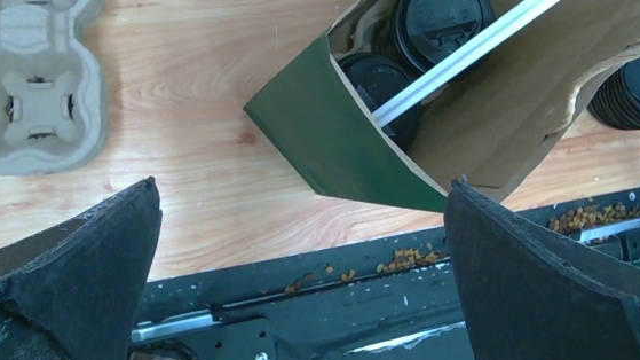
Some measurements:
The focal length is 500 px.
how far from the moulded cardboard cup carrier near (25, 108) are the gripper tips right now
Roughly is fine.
Roughly 336 millimetres

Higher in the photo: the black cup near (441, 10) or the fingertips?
The black cup near (441, 10)

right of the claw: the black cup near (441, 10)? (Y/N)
Y

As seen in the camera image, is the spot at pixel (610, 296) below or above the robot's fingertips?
Below

